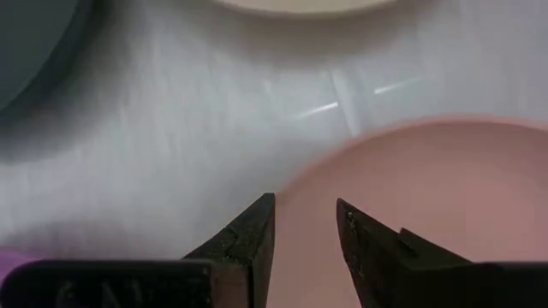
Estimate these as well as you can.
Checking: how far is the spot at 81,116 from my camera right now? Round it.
Roughly 0.14 metres
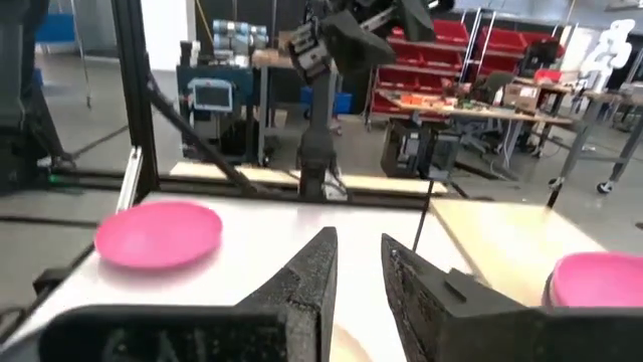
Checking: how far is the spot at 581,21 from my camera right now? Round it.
Roughly 4.12 metres
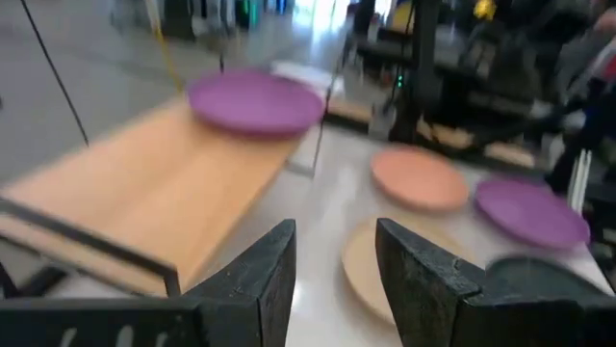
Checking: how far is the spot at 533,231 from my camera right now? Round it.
Roughly 0.54 metres
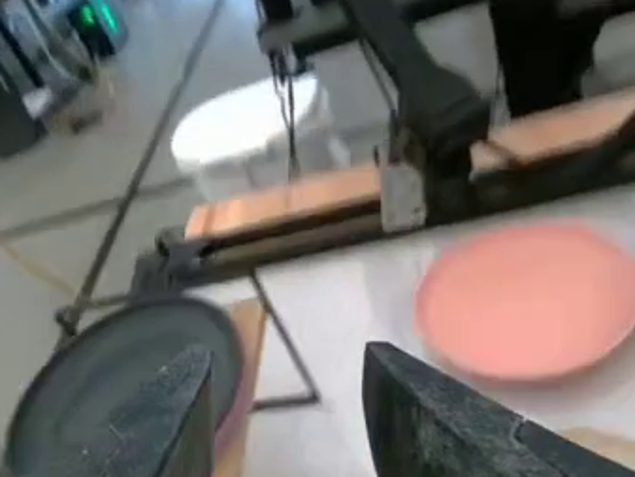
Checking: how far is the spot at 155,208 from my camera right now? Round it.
Roughly 2.58 metres
